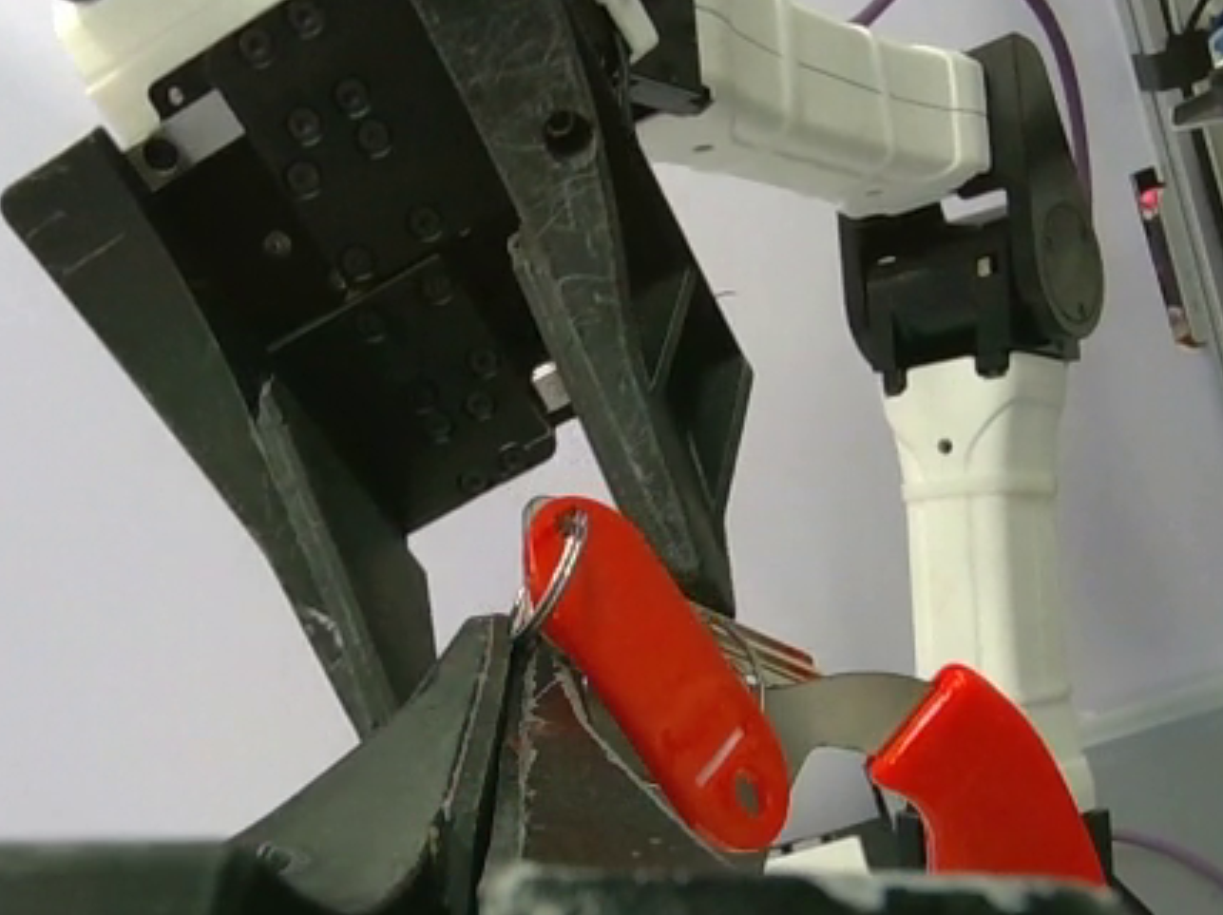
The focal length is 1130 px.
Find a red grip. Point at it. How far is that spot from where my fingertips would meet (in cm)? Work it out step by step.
Where the fingertips would meet: at (509, 652), depth ~ 14.9 cm
Red grip: at (625, 625), depth ~ 13.3 cm
Ahead = object depth - fingertip depth = 13.3 - 14.9 = -1.6 cm
Right of the fingertips ~ 1.4 cm
Down from the fingertips ~ -0.5 cm
Straight-line distance = sqrt(ahead**2 + right**2 + down**2) = sqrt((-1.6)**2 + 1.4**2 + (-0.5)**2) = 2.2 cm
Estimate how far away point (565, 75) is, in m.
0.171
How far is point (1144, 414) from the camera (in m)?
0.712
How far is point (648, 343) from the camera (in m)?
0.199
